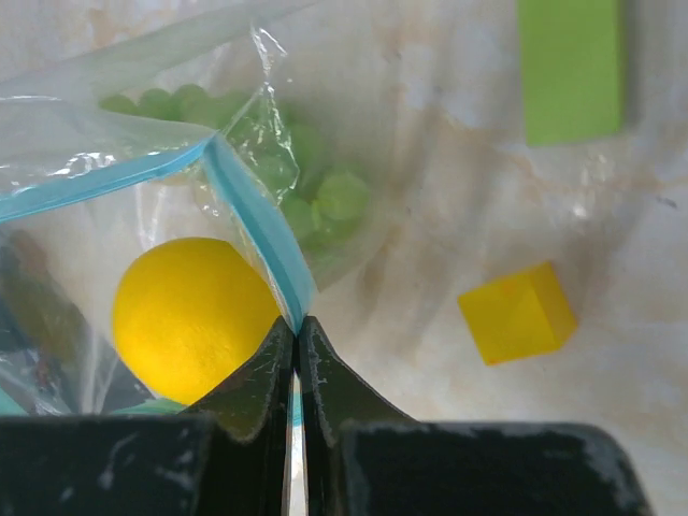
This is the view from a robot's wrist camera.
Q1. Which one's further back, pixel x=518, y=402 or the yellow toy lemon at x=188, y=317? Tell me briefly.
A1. Pixel x=518, y=402, I'd say.

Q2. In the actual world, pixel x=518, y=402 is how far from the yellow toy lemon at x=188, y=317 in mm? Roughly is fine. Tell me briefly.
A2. Best guess: 124 millimeters.

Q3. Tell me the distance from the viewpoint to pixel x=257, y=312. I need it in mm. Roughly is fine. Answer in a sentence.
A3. I'd say 156 millimeters.

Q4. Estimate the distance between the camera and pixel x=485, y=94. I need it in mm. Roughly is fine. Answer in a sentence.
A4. Pixel x=485, y=94 sits about 165 millimeters away.

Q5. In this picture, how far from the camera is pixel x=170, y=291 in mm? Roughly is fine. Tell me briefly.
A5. Roughly 155 millimeters.

